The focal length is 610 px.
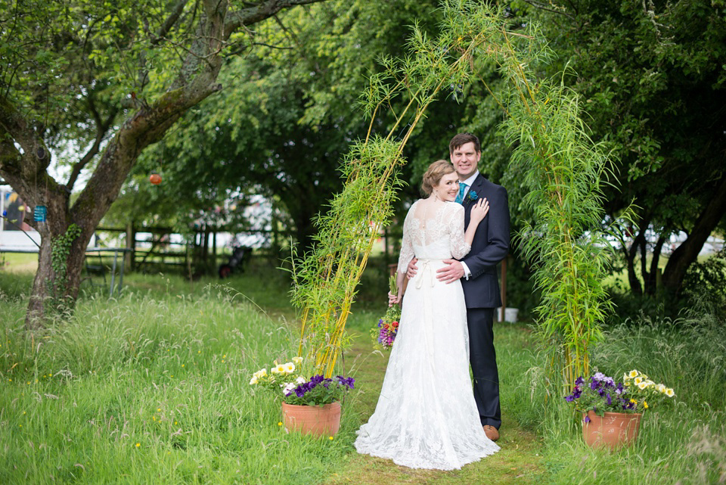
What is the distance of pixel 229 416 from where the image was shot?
13.3 feet

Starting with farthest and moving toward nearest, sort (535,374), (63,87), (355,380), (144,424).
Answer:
(63,87) > (355,380) > (535,374) > (144,424)

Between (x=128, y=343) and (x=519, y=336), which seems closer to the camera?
(x=128, y=343)

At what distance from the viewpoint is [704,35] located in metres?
4.84

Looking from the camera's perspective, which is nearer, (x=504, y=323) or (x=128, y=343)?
(x=128, y=343)

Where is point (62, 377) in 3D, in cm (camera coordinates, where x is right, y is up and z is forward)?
(-241, -108, 490)

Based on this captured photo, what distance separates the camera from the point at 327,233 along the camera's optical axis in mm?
4207

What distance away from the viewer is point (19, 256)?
2195cm

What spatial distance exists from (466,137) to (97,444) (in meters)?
2.99

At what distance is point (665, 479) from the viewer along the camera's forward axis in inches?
123

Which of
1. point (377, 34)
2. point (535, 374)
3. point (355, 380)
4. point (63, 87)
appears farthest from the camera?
point (377, 34)

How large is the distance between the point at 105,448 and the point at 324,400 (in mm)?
1282

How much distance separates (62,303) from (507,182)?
4.89 metres

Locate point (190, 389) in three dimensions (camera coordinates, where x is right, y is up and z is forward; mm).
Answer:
(-1246, -1058, 4414)

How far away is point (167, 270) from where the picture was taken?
15.4 metres

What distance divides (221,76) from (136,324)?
6221mm

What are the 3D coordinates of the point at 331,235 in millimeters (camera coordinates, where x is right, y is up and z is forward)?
(-218, 47, 4250)

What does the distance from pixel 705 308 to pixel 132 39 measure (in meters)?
7.20

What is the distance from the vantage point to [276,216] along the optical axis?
14.8 m

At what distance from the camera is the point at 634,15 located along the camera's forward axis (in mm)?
5293

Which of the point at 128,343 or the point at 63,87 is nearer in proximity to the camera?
the point at 128,343

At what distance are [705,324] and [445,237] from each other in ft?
13.4

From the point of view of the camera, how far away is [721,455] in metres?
3.08
